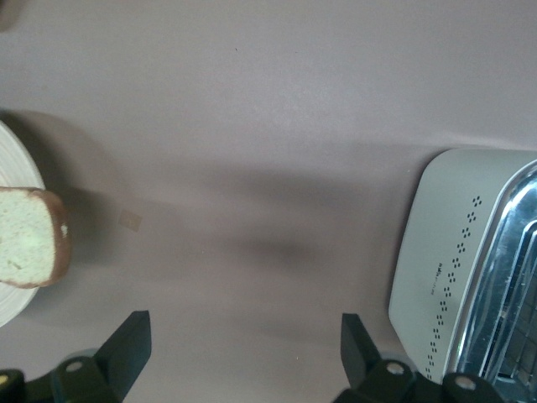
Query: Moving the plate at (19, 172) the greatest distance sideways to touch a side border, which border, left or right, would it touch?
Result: right
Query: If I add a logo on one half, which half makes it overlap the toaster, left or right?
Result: right
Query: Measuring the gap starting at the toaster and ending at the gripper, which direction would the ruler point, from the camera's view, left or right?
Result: left
